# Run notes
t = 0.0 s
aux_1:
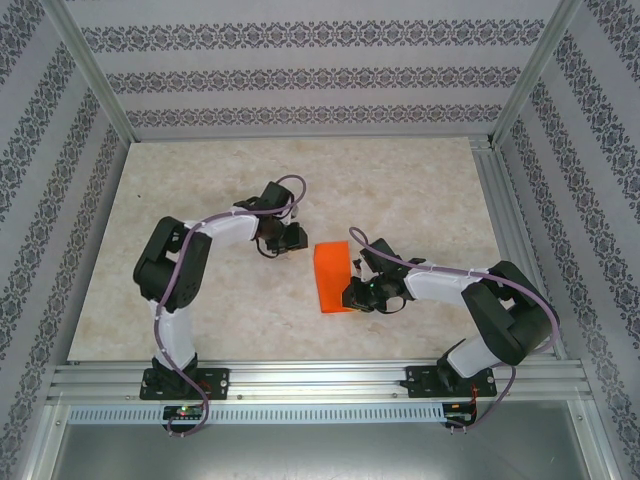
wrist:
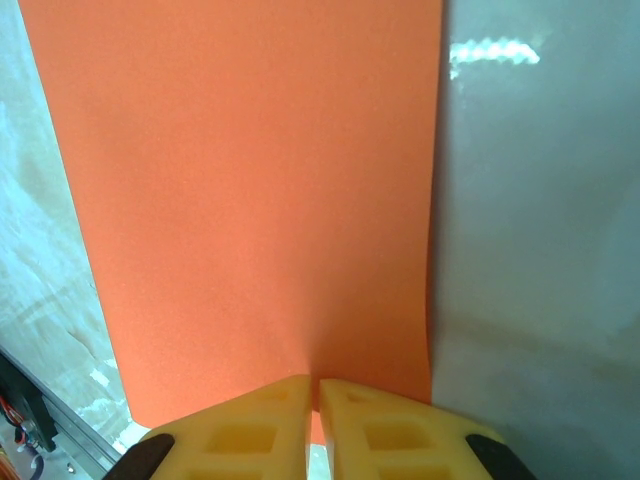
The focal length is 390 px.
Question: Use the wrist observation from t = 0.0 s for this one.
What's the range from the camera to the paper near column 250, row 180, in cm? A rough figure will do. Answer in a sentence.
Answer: By my estimate, the paper near column 250, row 180 is 8 cm from the camera.

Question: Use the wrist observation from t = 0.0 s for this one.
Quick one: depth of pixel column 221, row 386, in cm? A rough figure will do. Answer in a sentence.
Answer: The camera is separated from pixel column 221, row 386 by 11 cm.

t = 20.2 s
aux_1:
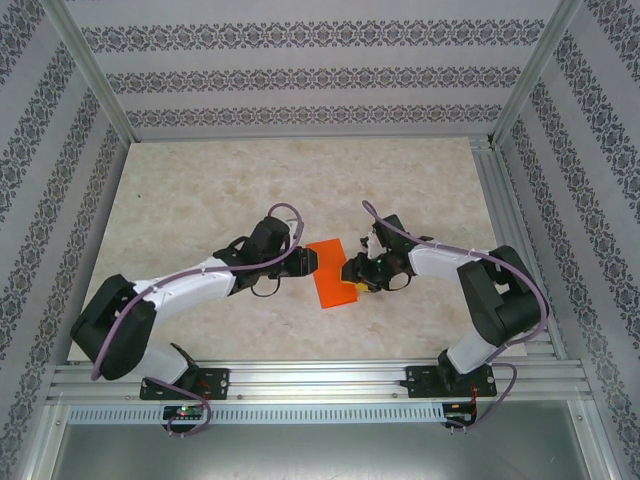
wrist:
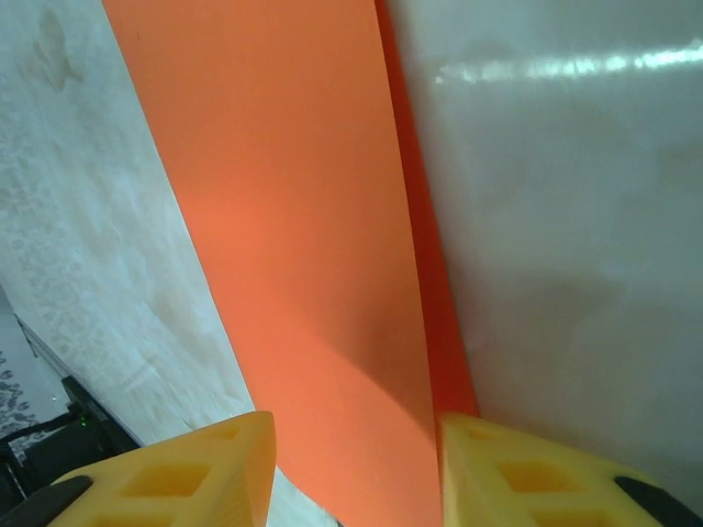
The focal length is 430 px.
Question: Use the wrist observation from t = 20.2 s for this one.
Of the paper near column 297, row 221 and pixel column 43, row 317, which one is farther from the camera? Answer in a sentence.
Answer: Between pixel column 43, row 317 and the paper near column 297, row 221, the greater distance from the camera belongs to pixel column 43, row 317.

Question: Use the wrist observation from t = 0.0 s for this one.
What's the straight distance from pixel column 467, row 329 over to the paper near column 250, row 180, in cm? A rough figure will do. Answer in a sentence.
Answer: Going straight from pixel column 467, row 329 to the paper near column 250, row 180 covers 5 cm.

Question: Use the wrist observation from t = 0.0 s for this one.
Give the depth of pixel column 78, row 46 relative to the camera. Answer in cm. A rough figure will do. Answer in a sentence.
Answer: Pixel column 78, row 46 sits 9 cm from the camera.

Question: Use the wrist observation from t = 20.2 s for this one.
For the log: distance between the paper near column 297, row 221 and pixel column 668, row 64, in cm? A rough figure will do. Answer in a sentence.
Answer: Between the paper near column 297, row 221 and pixel column 668, row 64, the distance is 7 cm.

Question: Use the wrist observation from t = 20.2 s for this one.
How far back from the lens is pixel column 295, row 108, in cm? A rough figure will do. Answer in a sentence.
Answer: The range from the camera to pixel column 295, row 108 is 9 cm.

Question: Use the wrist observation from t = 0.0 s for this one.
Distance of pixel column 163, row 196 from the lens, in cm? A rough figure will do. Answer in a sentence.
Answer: The camera depth at pixel column 163, row 196 is 9 cm.

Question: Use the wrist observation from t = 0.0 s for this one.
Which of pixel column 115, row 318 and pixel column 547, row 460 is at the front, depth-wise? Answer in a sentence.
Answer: Of pixel column 115, row 318 and pixel column 547, row 460, the camera is closer to pixel column 547, row 460.

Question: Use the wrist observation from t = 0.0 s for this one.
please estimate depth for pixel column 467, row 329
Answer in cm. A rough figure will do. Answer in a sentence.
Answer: The distance between the lens and pixel column 467, row 329 is 6 cm.

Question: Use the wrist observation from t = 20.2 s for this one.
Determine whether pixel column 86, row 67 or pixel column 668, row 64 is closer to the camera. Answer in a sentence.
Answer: When pixel column 86, row 67 and pixel column 668, row 64 are compared by distance to the camera, the closer is pixel column 668, row 64.

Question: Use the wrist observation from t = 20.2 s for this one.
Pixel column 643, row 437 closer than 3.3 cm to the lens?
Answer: No.

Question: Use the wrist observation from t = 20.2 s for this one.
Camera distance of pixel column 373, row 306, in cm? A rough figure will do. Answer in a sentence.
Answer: Relative to the camera, pixel column 373, row 306 sits at a depth of 10 cm.

